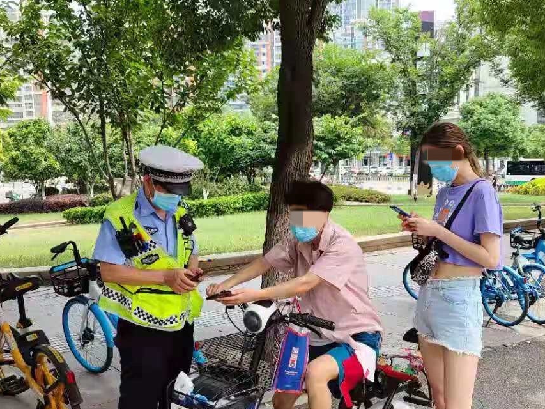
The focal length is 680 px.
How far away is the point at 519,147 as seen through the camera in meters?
35.7

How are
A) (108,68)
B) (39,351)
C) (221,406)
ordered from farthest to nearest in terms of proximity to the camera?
(108,68) > (39,351) > (221,406)

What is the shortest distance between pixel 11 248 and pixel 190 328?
11.9 metres

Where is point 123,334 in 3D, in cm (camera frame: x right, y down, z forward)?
(-71, 62, 323)

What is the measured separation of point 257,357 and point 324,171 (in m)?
27.8

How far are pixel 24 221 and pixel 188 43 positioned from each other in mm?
16942

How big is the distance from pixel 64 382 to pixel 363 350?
1.77 m

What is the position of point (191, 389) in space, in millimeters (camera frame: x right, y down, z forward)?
(-350, 799, 2904)

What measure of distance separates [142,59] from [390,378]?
7.70 meters

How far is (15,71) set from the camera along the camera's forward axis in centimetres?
1000

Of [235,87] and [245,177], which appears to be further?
[245,177]

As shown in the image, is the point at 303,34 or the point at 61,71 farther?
the point at 61,71

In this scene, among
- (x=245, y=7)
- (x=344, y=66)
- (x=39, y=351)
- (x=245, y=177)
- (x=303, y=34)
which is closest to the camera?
(x=39, y=351)

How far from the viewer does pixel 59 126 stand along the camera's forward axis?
115 ft

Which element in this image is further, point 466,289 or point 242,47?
point 242,47

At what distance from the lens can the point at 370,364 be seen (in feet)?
10.9

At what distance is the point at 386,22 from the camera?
3149 centimetres

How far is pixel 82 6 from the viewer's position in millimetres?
9881

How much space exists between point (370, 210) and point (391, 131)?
23033mm

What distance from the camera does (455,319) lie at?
3.08 metres

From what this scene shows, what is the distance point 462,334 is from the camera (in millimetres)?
3063

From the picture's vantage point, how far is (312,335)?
11.0 ft

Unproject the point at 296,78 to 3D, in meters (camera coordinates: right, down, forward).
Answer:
(0.20, -1.06, 5.80)
